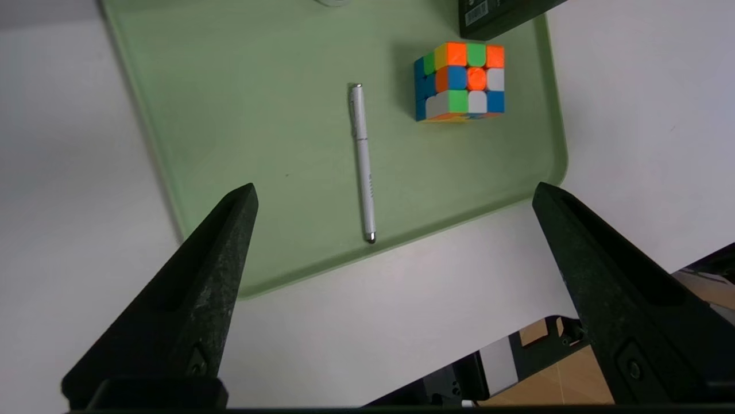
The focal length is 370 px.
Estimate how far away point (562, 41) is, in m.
0.398
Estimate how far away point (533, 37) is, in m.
0.382
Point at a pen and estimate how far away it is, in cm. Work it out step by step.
Pixel: (363, 161)
Edges: (354, 83), (369, 243)
Size in pixels = √((369 − 354)² + (243 − 83)²) = 161 px
Physical size ≈ 14.1 cm
Depth = focal length × physical size ÷ size in pixels = 370 × 14.1 ÷ 161 = 32.4 cm
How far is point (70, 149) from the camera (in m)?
0.261
